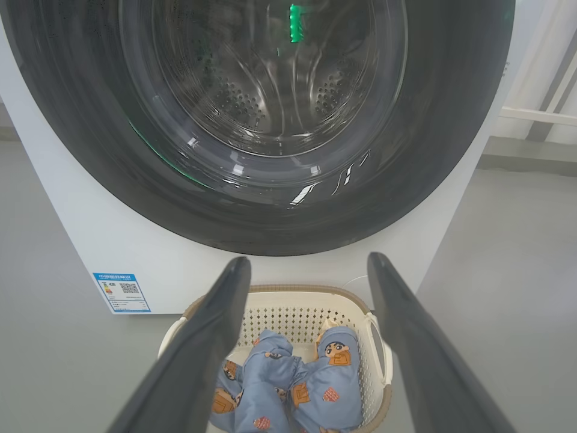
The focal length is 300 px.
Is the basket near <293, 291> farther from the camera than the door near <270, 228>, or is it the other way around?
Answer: The basket.
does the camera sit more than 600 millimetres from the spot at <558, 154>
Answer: Yes.
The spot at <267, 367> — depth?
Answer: 417 millimetres.
